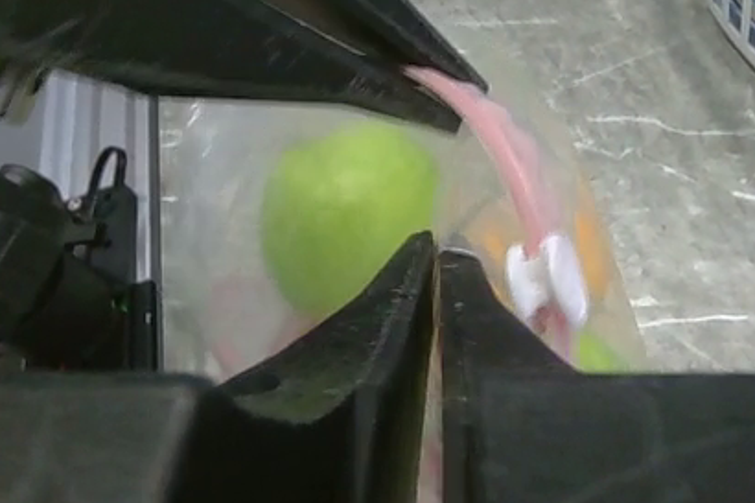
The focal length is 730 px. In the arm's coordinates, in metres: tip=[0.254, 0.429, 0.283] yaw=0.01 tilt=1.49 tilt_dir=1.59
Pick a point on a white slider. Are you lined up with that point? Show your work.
White slider: pixel (544, 275)
Going straight down, the gripper lands at: (553, 501)
Offset right in the picture ≈ 0.023 m
Offset up in the picture ≈ -0.018 m (as if seen from straight overhead; perspective puts the point's pixel above the landing spot)
Picture right, in the arm's axes = (cos(yaw), sin(yaw)) = (cos(0.01), sin(0.01)) = (1.000, 0.010)
Picture up, in the arm's axes = (-sin(yaw), cos(yaw)) = (-0.010, 1.000)
Move = offset right × picture right + offset up × picture up = 0.023 × (1.000, 0.010) + (-0.018) × (-0.010, 1.000) = (0.023, -0.018) m
Goal = tip + move = (0.254, 0.429) + (0.023, -0.018) = (0.277, 0.411) m
Length of the move = √(0.023² + (-0.018)²) = 0.029 m
Lined up (within 0.02 m)? 0.029 ≥ 0.02, so no
